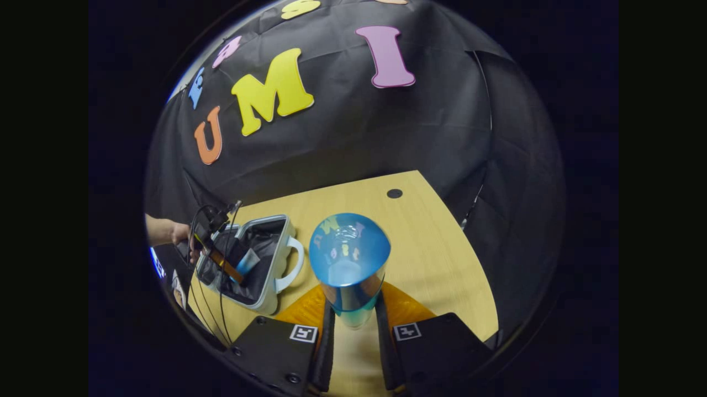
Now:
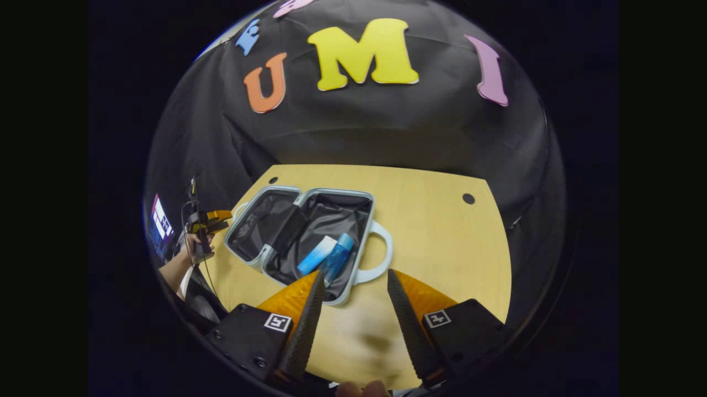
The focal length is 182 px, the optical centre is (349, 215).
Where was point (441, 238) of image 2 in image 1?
hidden
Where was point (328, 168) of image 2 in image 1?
[265, 203]
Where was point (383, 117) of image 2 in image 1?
[294, 144]
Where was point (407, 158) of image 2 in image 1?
[329, 175]
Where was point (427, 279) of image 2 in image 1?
hidden
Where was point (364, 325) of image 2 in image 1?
hidden
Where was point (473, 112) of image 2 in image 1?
[374, 108]
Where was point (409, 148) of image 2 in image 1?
[327, 166]
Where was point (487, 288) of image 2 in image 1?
[435, 276]
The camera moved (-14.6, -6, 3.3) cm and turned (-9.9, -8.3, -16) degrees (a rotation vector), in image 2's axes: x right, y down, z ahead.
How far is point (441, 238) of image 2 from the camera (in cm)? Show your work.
Same point in image 1: hidden, so can't triangulate
Estimated depth ~ 46.4 cm
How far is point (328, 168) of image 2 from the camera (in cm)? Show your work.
Same point in image 1: (265, 203)
Lens distortion: too large to triangulate
Estimated depth ~ 84.2 cm
